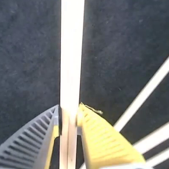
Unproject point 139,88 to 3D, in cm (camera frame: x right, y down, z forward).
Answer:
(4.4, 0.4, 15.9)

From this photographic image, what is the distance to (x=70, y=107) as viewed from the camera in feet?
0.424

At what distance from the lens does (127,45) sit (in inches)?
5.73

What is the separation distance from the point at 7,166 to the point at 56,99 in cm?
7.9

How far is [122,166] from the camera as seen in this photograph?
0.256 ft

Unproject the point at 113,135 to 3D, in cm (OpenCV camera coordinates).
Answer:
(1.5, 2.6, 10.2)

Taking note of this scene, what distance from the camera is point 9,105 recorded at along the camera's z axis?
0.493 feet

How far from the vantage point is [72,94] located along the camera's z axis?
0.127m

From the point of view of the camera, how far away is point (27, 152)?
0.087 metres

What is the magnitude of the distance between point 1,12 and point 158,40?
4.44 inches

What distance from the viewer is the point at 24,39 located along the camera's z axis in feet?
0.442

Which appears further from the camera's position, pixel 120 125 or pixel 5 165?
pixel 120 125

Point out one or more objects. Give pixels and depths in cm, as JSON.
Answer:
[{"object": "wooden chopstick", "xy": [72, 45], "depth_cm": 11.7}]

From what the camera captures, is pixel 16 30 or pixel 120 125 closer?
pixel 16 30

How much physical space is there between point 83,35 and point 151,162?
131 mm

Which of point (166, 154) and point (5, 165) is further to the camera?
point (166, 154)

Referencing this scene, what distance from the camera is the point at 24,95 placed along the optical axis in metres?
0.149

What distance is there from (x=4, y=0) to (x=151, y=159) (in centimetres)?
17.7
